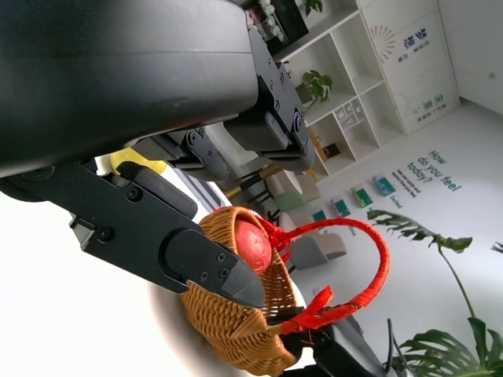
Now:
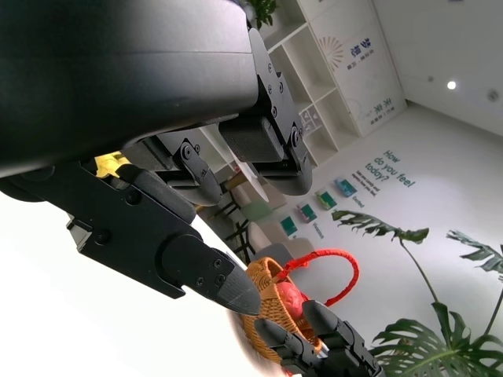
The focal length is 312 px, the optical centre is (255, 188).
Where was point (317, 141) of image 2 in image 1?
[357, 136]
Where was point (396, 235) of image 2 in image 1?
[434, 241]
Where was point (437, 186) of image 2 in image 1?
[486, 193]
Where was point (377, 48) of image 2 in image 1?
[433, 39]
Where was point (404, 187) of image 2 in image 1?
[448, 191]
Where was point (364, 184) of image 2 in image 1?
[404, 184]
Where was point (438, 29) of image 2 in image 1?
out of view
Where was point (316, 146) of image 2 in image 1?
[356, 140]
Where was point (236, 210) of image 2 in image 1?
[269, 198]
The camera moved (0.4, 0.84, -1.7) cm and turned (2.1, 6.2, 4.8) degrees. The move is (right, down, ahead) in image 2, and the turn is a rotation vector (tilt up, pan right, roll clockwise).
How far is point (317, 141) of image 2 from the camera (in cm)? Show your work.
In image 1: (357, 136)
Lens distortion: small
With the camera's turn undone = (357, 136) rotated by (-2.1, -6.2, -4.8) degrees = (316, 142)
Parallax in x = 316 - 317 = -1 px, too small to triangulate
Estimated depth: about 438.1 cm
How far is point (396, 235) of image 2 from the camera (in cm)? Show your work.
In image 1: (434, 241)
Lens distortion: small
With the camera's turn undone = (434, 241) rotated by (-2.1, -6.2, -4.8) degrees = (396, 237)
Parallax in y = 237 - 235 = 2 px, too small to triangulate
Estimated depth: about 197.5 cm
